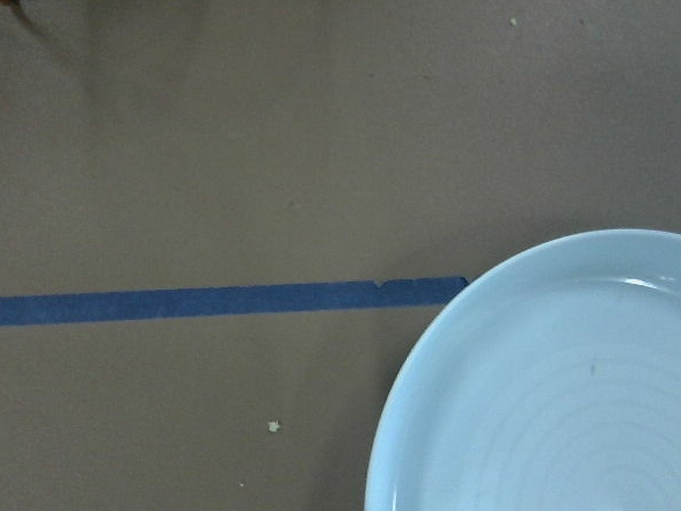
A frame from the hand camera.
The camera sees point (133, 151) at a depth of 18.9 centimetres.
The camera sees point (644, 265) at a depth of 17.8 centimetres.
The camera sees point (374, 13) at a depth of 20.7 centimetres.
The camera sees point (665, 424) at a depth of 17.9 centimetres.
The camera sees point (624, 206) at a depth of 20.2 centimetres.
